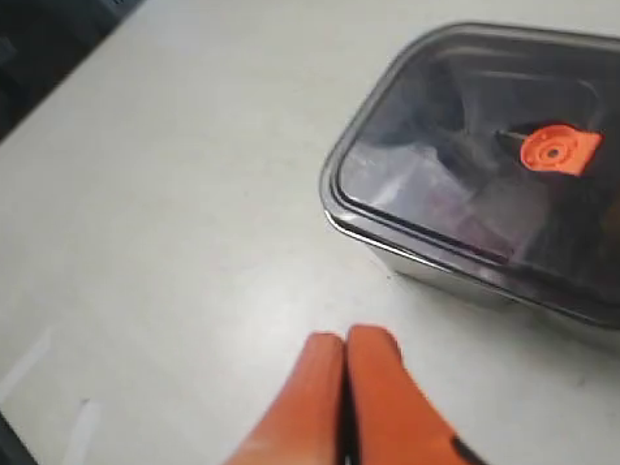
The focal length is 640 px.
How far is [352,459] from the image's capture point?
104 millimetres

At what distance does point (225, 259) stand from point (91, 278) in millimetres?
144

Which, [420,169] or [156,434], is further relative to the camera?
[156,434]

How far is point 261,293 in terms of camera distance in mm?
461

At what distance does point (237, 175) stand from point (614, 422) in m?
0.357

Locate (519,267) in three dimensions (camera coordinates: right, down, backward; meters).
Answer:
(0.093, 0.016, -0.283)

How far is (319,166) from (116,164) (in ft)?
0.845

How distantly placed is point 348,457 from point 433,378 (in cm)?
26.4

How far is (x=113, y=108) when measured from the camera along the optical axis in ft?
2.457

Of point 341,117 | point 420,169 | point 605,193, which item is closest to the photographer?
point 605,193

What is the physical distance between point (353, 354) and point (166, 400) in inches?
14.54

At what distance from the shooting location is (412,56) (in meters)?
0.408

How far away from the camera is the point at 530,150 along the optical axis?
0.316 m

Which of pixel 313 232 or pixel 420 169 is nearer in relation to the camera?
pixel 420 169

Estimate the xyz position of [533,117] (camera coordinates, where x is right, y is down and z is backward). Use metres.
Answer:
(0.116, -0.060, -0.328)

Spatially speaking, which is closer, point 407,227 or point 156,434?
point 407,227

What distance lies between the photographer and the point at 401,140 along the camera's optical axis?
36.6 centimetres

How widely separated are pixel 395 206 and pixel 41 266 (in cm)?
41.3

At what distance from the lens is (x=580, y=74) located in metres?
0.333

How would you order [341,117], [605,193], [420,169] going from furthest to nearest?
1. [341,117]
2. [420,169]
3. [605,193]

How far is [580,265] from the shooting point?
270 mm

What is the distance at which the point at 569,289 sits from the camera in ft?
0.873

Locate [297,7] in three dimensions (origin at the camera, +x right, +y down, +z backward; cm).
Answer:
(-1.3, -24.2, -68.3)
